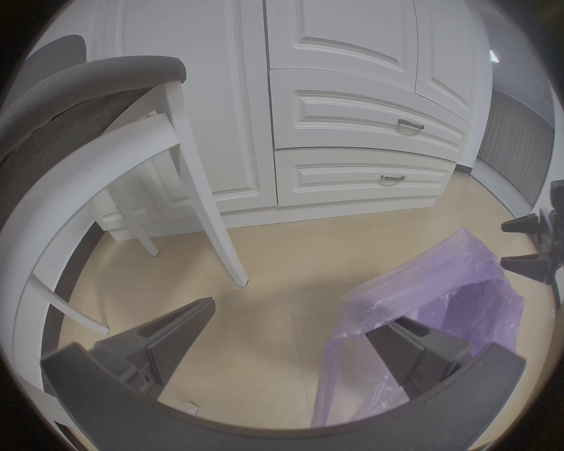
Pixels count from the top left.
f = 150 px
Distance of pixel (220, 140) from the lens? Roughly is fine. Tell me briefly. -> The estimated depth of pixel (220, 140) from the camera is 32 centimeters.
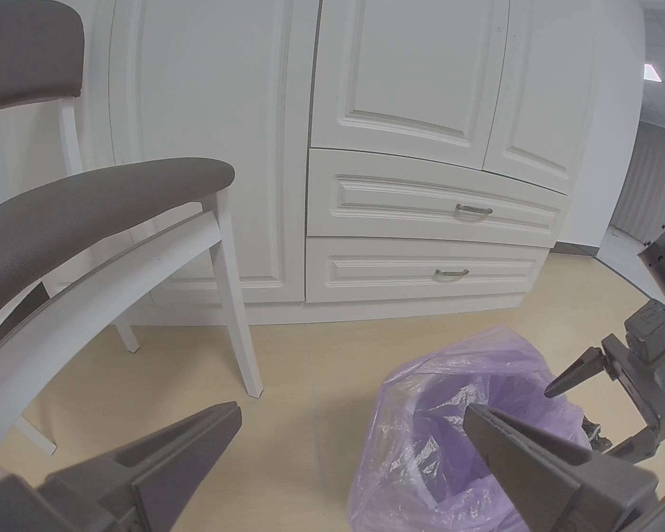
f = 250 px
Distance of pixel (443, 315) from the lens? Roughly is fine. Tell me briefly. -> The estimated depth of pixel (443, 315) from the camera is 73 centimeters.
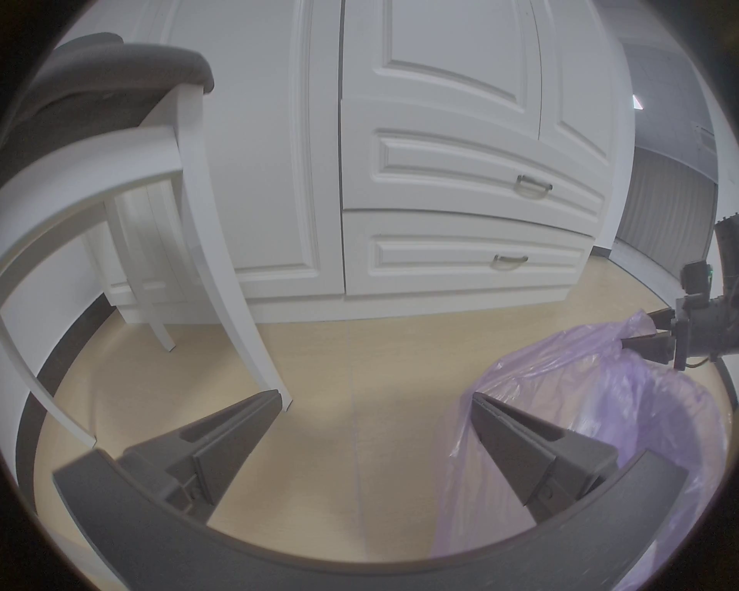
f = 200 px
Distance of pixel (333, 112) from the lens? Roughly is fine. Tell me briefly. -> The estimated depth of pixel (333, 112) from the camera is 24 centimeters.
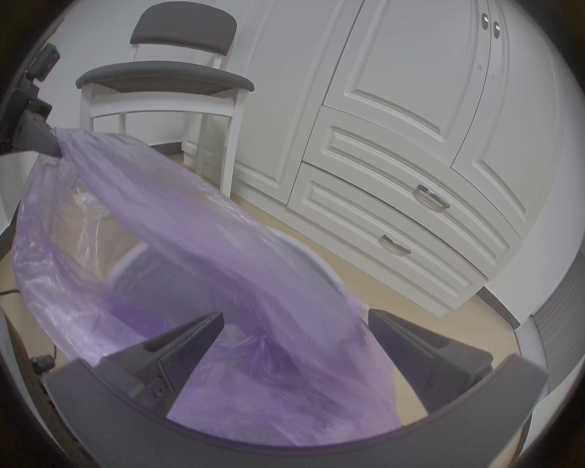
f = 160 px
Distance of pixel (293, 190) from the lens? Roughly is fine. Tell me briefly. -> The estimated depth of pixel (293, 190) from the camera is 55 centimeters.
